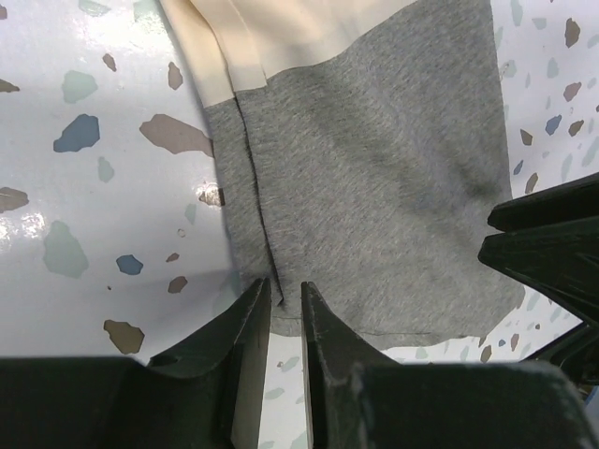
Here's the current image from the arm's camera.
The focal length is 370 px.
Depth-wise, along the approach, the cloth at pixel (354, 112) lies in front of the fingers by 0.054 meters.
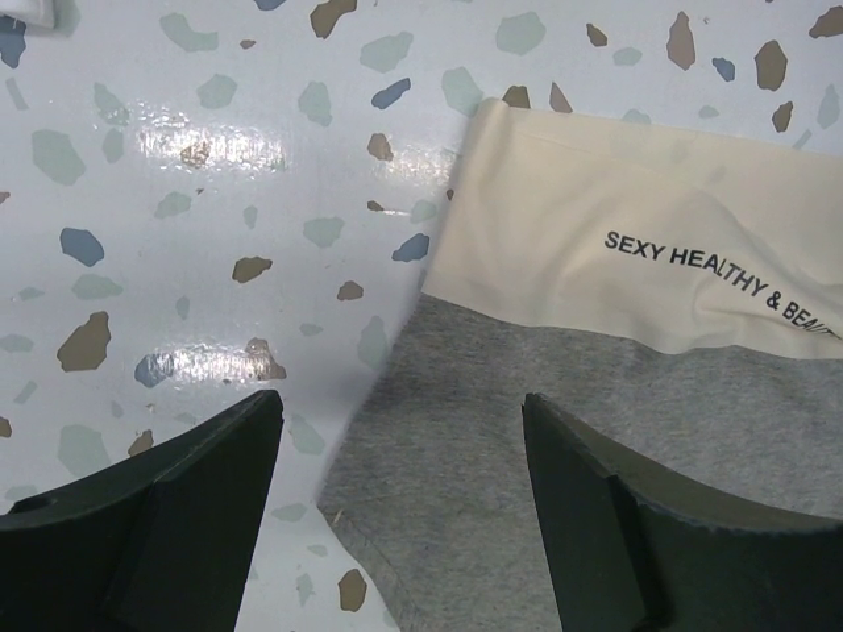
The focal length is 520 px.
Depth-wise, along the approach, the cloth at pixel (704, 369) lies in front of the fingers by 0.052 meters.
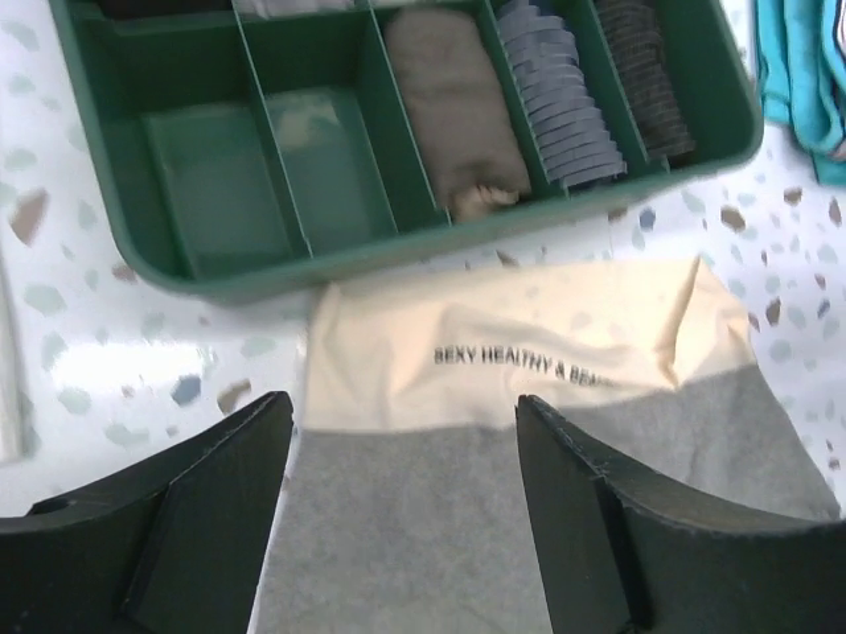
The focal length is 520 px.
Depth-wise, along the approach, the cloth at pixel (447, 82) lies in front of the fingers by 0.166 meters.
